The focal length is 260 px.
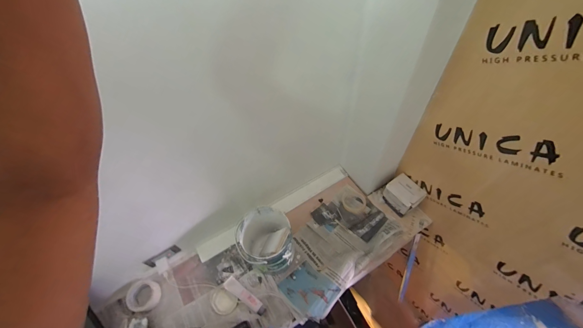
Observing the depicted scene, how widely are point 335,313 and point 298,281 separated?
82.0 cm

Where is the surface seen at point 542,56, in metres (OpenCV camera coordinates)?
(0.492, -0.211, 0.502)

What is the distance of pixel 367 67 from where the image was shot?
29.39 inches

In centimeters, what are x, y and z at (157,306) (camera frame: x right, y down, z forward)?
(-46.5, 49.1, 88.6)

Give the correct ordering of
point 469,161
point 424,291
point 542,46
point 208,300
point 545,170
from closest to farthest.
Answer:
point 542,46 → point 545,170 → point 469,161 → point 208,300 → point 424,291

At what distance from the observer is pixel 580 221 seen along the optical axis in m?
0.593

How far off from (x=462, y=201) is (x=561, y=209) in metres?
0.247

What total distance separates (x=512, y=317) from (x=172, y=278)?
204.7cm

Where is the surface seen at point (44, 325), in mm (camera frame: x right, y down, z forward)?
(-187, 122, 193)

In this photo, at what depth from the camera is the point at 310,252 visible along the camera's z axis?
38.33 inches

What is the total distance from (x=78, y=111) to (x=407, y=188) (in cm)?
101.8

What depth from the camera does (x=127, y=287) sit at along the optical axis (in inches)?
36.50

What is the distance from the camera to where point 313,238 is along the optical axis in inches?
40.00

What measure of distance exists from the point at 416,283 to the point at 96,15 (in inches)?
73.91

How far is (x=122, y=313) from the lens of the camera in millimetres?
859

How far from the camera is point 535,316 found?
1674 mm

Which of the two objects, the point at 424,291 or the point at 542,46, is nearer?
the point at 542,46

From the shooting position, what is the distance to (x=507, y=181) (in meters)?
0.722

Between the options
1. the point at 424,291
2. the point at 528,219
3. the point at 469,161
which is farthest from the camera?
the point at 424,291

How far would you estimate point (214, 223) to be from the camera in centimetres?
101.1

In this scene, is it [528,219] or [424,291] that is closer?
[528,219]

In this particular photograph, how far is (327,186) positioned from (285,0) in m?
0.771

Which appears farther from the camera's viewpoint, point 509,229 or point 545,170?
point 509,229
